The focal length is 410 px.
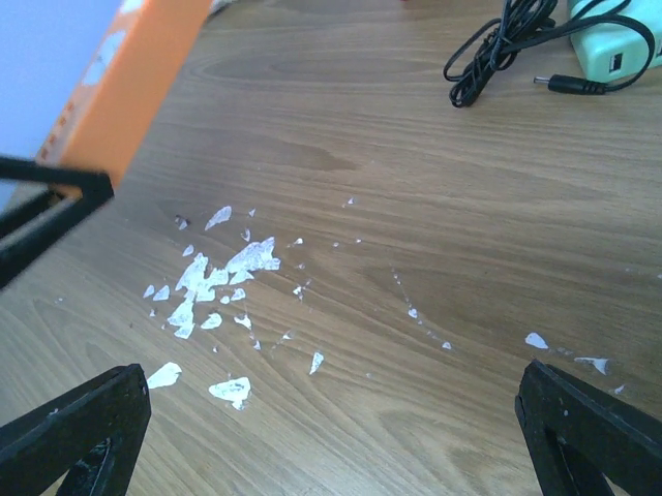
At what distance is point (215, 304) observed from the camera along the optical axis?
27.7cm

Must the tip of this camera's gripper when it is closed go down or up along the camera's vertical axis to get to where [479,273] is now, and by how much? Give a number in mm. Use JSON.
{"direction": "up", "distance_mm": 21}

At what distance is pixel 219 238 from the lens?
29.9 centimetres

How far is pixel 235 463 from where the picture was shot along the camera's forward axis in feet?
0.737

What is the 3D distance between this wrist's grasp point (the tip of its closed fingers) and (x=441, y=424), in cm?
10.7

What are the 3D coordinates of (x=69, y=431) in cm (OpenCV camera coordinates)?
(-4.6, 3.2, 6.9)

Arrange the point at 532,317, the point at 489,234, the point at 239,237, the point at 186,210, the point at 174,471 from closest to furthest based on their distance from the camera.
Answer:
the point at 532,317 < the point at 489,234 < the point at 174,471 < the point at 239,237 < the point at 186,210

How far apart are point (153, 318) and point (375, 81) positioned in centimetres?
23.7

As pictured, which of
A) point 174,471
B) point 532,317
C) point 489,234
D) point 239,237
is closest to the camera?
point 532,317

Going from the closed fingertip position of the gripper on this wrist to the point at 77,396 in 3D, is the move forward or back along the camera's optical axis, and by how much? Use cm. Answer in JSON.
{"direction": "back", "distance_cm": 2.0}

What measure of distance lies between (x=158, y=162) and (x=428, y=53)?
0.260 m

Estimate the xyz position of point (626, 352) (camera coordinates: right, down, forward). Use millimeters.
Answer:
(115, 40, 157)

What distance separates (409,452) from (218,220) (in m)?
0.207

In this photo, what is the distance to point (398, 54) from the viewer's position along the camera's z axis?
27.6 centimetres

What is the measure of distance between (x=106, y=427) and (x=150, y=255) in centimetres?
27.7

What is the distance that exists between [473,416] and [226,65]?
0.364m

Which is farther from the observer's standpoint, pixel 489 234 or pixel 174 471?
pixel 174 471

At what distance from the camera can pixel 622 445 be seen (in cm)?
6.4

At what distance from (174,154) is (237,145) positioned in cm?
8.1

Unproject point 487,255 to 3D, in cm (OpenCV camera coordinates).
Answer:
(7.6, 0.3, 19.7)

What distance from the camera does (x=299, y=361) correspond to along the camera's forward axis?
8.98 inches

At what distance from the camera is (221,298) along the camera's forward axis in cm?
27.6

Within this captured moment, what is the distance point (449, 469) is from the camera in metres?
0.172

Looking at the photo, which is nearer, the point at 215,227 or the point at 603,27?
the point at 603,27

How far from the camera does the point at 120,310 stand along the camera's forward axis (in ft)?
1.072

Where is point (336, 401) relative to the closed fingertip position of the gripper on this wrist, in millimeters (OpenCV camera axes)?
(2, 46, 113)

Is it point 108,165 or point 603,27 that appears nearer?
point 603,27
